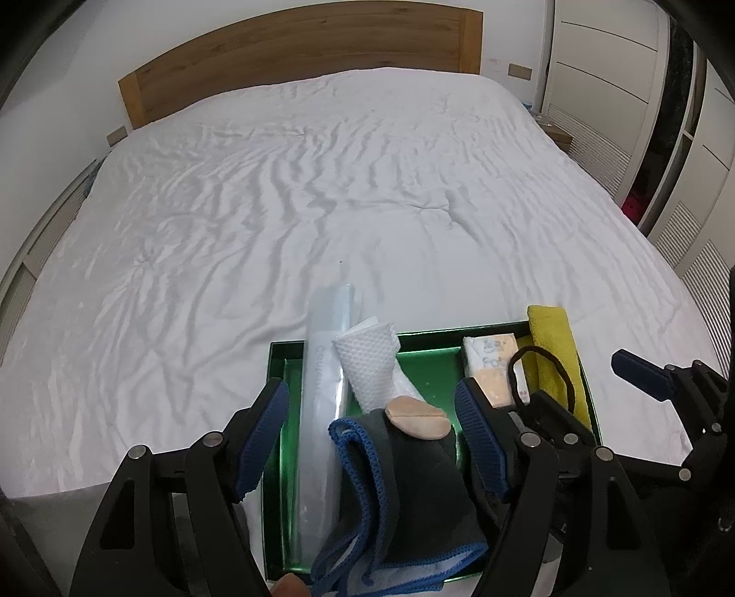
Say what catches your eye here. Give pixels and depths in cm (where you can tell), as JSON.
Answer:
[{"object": "tissue pack", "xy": [491, 367], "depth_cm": 22.8}, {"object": "wooden headboard", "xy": [299, 60]}, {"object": "green tray", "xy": [423, 356], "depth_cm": 26.7}, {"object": "white textured wipe", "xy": [367, 362], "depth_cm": 21.7}, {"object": "clear plastic pack", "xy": [321, 394]}, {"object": "white wrinkled bed sheet", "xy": [299, 193], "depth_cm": 44.4}]

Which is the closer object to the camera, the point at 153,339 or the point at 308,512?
the point at 308,512

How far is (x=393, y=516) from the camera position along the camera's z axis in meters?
0.136

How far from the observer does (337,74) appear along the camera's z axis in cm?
77.7

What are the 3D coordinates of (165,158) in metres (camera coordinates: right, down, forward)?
(-0.640, -0.479, 0.630)

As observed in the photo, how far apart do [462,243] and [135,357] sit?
44.8cm

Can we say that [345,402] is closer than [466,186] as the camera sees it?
Yes

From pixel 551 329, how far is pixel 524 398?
7.3cm

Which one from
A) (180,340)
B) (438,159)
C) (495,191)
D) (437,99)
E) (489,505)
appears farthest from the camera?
(437,99)

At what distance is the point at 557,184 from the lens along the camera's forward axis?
44.1 centimetres

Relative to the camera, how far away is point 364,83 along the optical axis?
0.732m

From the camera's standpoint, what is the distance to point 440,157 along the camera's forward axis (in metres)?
0.506

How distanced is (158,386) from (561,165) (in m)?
0.845

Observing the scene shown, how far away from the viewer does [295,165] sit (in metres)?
0.512

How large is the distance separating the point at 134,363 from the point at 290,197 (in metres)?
0.348

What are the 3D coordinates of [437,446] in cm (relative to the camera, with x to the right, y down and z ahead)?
(4.8, 9.5, 17.7)

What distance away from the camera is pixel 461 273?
325 mm

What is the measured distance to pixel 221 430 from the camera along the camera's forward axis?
221mm
